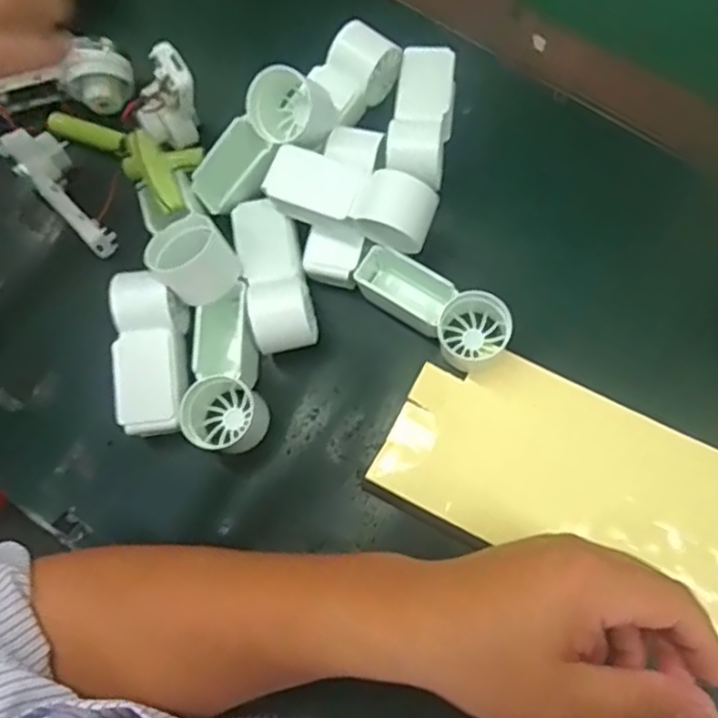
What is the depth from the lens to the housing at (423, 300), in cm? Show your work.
Opposite edges: (362, 260), (504, 350)
True span parallel to the image plane ≈ 9.7 cm
Span in the image = √((504 − 362)² + (350 − 260)²) = 168 px
Focal length ≈ 660 px
Distance from the camera = focal length × true span / span in the image = 660 × 9.7 / 168 = 38.1 cm
